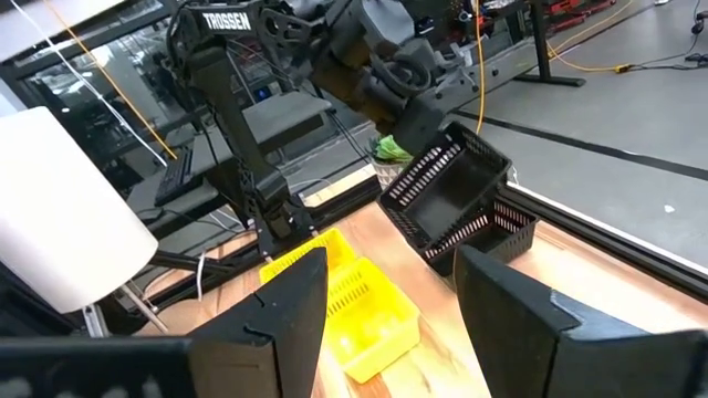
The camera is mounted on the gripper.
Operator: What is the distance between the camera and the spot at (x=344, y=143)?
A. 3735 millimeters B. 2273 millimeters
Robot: A.
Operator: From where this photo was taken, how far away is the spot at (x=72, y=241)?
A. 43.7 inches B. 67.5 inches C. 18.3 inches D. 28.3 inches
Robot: C.
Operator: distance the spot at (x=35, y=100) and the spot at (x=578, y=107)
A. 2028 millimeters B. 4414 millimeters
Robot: B.
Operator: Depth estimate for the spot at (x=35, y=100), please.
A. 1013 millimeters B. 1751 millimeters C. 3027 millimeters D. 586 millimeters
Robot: C.
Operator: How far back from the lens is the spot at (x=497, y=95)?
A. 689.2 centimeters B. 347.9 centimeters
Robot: B.
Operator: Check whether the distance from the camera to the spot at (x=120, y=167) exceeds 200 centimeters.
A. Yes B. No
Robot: A.
